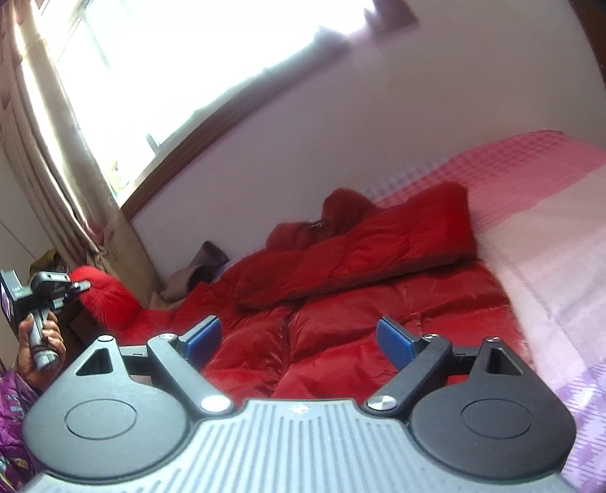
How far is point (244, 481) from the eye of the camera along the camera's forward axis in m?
0.035

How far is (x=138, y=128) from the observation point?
83.8 cm

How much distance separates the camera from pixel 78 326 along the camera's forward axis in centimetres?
91.8

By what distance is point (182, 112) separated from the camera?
2.519ft

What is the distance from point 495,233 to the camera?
294 mm

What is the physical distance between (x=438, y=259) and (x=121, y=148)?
3.751 feet

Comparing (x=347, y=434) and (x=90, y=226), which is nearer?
(x=347, y=434)

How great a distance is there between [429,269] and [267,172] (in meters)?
0.515

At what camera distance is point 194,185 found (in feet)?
2.535

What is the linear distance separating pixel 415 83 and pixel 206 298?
595mm

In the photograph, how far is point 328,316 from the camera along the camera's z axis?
0.290 metres

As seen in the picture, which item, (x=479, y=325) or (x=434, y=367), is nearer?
(x=434, y=367)

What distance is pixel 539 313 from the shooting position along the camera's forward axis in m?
0.177

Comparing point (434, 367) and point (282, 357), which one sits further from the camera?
point (282, 357)

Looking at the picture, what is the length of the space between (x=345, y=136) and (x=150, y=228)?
0.727m

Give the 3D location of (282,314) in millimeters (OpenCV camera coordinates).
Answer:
(-22, 71, 362)

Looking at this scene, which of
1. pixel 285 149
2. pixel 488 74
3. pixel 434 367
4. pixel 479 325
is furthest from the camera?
pixel 285 149

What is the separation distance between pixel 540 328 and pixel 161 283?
3.720 feet

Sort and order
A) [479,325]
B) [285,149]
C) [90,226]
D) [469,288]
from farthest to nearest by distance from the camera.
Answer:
[90,226] → [285,149] → [469,288] → [479,325]

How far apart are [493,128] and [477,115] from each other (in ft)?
0.151

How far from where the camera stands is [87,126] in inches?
32.83

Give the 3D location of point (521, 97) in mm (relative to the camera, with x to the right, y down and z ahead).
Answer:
(461, -335, 387)

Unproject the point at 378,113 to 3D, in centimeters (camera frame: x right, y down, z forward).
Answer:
(16.5, -30.7, 53.4)
